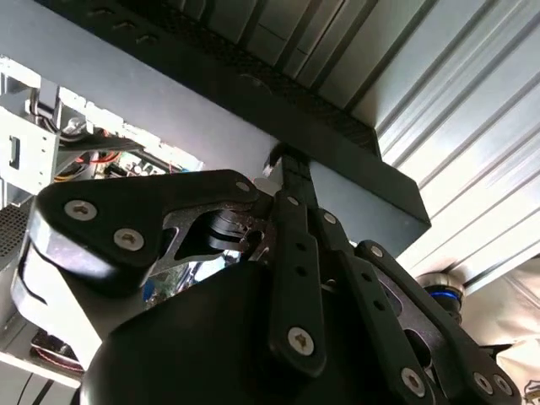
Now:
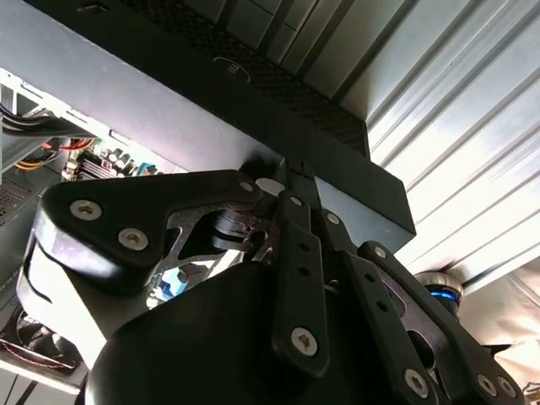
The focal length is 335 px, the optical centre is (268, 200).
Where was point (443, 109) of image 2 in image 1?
[442, 122]
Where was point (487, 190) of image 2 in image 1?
[484, 195]
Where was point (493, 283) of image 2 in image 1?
[492, 284]
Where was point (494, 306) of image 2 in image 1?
[494, 306]
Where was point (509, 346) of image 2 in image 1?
[510, 345]
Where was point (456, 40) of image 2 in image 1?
[453, 61]
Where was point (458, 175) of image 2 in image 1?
[457, 181]
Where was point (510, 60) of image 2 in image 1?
[500, 78]
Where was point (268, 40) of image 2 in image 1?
[284, 62]
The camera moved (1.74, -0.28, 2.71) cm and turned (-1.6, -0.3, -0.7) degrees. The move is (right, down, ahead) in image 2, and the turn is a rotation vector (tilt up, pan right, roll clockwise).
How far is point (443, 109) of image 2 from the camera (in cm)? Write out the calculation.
Same point in image 1: (442, 122)
Lens distortion: small
Without the rotation = (442, 122) rotated by (1.6, 0.3, 0.7) degrees = (446, 114)
Disparity in y = 114 - 109 = 5 px, too small to triangulate
Estimated depth ≈ 28.8 cm
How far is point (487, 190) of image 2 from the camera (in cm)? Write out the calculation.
Same point in image 1: (484, 195)
Lens distortion: small
Without the rotation = (484, 195) rotated by (1.6, 0.3, 0.7) degrees = (487, 188)
Disparity in y = 188 - 190 = -2 px, too small to triangulate
Estimated depth ≈ 32.9 cm
